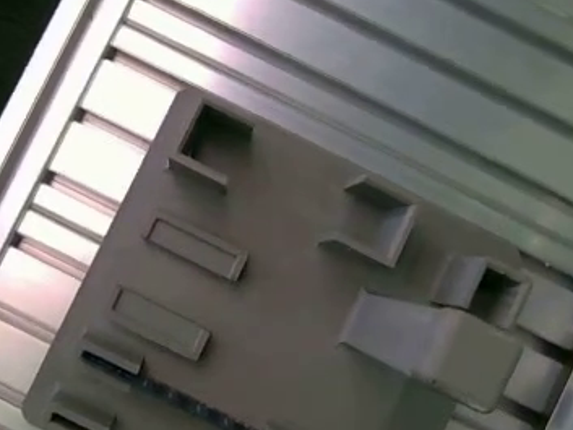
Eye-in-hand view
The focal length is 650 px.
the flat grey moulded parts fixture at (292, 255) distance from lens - 36.3 centimeters
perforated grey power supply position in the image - no perforated grey power supply in this image
